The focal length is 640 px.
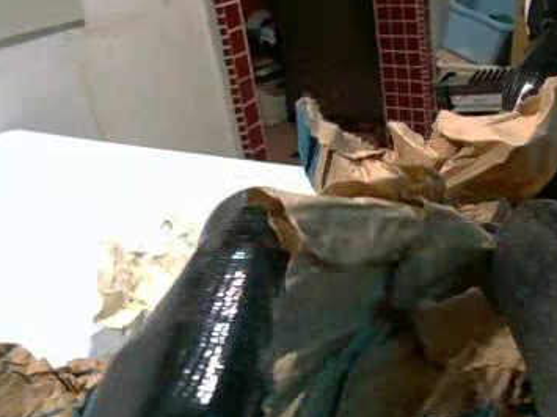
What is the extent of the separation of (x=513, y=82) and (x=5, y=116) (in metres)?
0.896

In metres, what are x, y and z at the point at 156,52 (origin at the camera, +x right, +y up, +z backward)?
(-0.202, 0.263, -1.080)

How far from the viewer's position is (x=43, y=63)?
0.943 meters

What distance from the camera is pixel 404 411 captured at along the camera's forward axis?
103 millimetres

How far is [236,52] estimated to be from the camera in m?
1.191

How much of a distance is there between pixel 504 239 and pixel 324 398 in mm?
36

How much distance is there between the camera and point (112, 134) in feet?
3.411

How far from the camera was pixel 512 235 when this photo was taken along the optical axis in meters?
0.090

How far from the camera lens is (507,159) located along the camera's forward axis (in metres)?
0.105

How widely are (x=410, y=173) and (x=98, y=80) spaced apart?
38.08 inches

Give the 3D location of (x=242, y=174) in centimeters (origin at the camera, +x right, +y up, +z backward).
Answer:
(-3.4, 3.5, -65.2)

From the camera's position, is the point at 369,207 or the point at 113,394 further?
the point at 369,207

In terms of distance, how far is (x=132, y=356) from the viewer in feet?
0.216

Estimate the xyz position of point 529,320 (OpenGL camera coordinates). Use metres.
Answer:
(0.032, -0.014, -0.079)

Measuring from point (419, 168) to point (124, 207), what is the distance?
54.0 centimetres

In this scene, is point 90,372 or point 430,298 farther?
point 90,372

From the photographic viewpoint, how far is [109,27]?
1.009m

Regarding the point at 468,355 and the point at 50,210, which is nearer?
the point at 468,355

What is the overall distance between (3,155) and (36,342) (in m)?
0.480

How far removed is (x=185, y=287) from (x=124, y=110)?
3.347ft

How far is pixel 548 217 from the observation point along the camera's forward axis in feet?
0.280

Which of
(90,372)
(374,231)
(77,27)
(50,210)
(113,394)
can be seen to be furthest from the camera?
(77,27)

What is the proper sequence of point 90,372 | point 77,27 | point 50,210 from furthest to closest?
point 77,27 → point 50,210 → point 90,372
